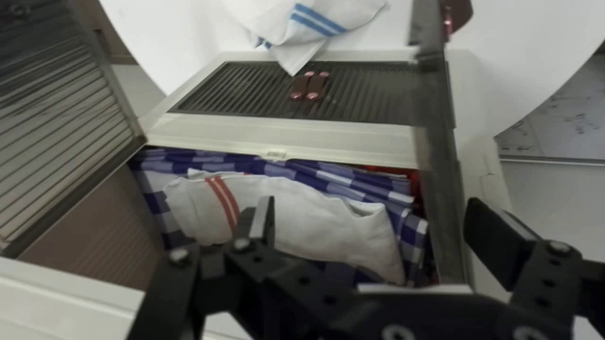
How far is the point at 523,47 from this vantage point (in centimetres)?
56.4

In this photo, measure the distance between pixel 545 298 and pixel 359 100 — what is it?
0.413 meters

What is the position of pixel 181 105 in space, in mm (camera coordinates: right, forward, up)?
(-185, 529, 99)

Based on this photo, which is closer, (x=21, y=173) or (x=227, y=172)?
(x=21, y=173)

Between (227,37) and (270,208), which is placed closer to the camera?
(270,208)

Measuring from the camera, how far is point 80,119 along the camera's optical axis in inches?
15.25

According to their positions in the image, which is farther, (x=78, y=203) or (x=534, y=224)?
(x=534, y=224)

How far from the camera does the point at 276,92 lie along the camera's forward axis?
1.748 feet

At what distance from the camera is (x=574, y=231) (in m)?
0.749

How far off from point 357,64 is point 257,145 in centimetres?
26.3

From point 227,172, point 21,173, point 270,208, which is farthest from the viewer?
point 227,172

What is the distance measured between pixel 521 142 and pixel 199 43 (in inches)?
32.77

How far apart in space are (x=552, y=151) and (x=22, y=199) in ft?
3.451

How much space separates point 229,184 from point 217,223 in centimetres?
9.0

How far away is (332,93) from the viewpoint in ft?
1.660

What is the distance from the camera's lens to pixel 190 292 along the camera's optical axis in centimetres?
9.3

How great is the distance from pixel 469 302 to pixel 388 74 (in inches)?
19.13

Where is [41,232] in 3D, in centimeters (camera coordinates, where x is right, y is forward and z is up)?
(-26.0, 34.6, -6.2)

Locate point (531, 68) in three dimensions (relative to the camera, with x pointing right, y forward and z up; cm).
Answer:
(38.4, 58.2, 17.2)

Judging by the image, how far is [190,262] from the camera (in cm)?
10.4

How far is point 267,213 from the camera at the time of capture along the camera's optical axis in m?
0.139

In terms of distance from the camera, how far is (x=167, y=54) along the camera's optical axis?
0.758 metres

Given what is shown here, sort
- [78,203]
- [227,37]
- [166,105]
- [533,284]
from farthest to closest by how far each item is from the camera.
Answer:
[227,37]
[166,105]
[78,203]
[533,284]
